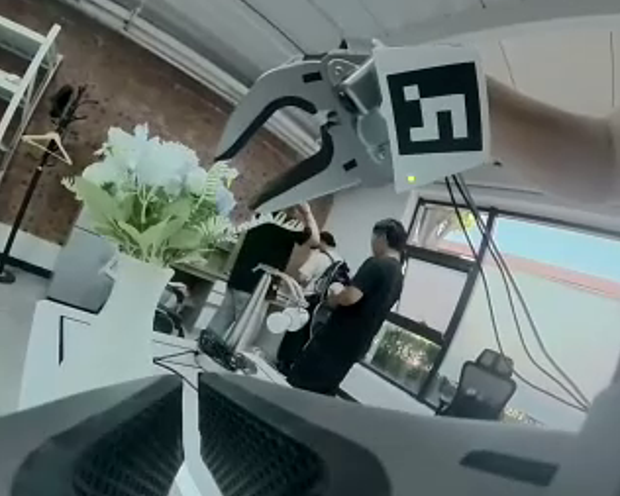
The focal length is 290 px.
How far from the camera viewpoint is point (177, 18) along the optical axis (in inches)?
86.59

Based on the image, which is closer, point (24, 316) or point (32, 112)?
point (24, 316)

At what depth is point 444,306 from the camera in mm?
3442

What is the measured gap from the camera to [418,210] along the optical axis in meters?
3.911

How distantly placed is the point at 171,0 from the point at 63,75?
48.88 inches

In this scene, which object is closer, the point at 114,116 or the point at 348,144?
the point at 348,144

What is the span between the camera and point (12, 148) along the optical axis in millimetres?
1504

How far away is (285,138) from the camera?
136.29 inches

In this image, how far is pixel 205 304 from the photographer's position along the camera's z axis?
9.682ft

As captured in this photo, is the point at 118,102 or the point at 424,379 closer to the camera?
the point at 118,102

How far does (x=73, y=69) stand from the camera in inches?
70.49

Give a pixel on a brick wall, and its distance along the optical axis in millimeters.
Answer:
(42, 93), 1598 millimeters

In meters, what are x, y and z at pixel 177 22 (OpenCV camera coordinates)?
(-1.121, -2.266, 2.251)

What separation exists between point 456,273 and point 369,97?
3661 mm

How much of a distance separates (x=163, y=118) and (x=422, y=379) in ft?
12.703

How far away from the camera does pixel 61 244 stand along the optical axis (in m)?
2.065

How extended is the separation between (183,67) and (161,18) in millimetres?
626

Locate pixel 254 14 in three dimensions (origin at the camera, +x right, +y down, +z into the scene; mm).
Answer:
(-310, -1933, 2049)
